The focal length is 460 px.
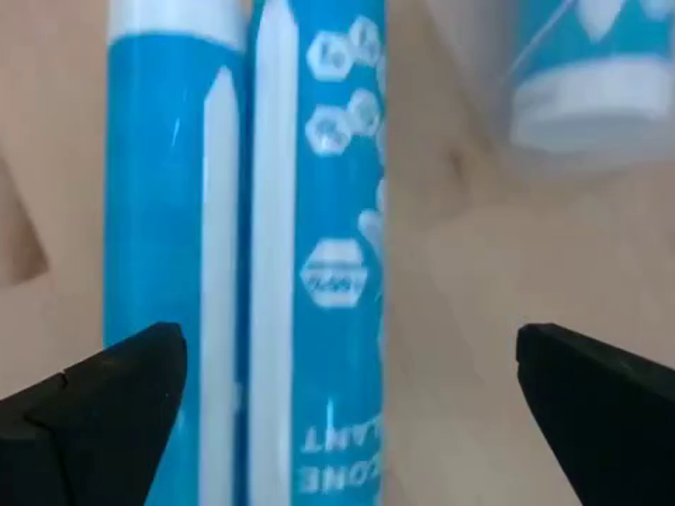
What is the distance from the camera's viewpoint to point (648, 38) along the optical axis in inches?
5.33

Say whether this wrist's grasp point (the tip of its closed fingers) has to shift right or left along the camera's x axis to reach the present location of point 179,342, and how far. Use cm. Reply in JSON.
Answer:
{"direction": "left", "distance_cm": 3.6}

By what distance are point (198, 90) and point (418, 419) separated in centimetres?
14.3

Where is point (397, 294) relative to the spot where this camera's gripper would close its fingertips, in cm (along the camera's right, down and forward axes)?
(2.0, -0.3, 7.2)

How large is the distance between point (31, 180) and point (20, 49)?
50mm

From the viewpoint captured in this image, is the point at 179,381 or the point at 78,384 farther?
the point at 179,381

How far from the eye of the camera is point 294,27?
0.397ft

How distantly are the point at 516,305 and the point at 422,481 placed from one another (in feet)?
0.26

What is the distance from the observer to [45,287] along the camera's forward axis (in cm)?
16.5

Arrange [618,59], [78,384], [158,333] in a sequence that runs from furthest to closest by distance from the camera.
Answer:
[618,59] > [158,333] > [78,384]

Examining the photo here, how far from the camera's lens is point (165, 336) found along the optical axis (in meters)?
0.09

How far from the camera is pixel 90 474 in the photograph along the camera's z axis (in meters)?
0.06

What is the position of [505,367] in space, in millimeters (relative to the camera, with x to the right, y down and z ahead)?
(66, 45, 186)

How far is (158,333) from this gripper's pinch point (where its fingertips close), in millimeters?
44

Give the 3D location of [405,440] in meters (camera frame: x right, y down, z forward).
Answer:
(0.026, 0.074, 0.181)

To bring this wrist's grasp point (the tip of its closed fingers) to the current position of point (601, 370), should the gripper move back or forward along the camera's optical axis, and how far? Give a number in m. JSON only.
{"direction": "back", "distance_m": 0.029}

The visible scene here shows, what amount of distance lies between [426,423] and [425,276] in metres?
0.06

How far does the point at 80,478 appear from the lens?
0.06 m

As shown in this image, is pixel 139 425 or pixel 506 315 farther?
pixel 506 315

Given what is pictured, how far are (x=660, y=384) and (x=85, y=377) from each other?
0.295 feet

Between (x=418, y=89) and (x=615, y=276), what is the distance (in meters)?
0.11

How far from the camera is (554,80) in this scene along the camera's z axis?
144mm

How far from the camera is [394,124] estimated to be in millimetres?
183

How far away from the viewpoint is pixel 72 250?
0.17 metres

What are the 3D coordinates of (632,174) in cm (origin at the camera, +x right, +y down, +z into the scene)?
(11.6, -3.1, 18.9)

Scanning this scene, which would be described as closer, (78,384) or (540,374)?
(78,384)

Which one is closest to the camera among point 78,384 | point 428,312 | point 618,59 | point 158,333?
point 78,384
